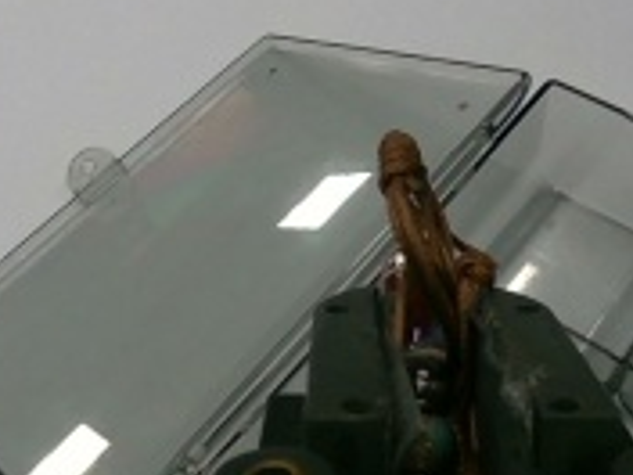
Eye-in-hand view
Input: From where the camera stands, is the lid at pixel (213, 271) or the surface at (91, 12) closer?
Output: the lid at pixel (213, 271)
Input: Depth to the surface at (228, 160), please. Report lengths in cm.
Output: ~29.5 centimeters
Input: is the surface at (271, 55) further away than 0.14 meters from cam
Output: yes
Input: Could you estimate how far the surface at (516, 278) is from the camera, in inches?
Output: ~9.7 inches
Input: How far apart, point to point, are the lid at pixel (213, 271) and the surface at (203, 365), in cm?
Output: ~3.5 centimeters
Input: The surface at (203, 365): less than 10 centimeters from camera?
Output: no
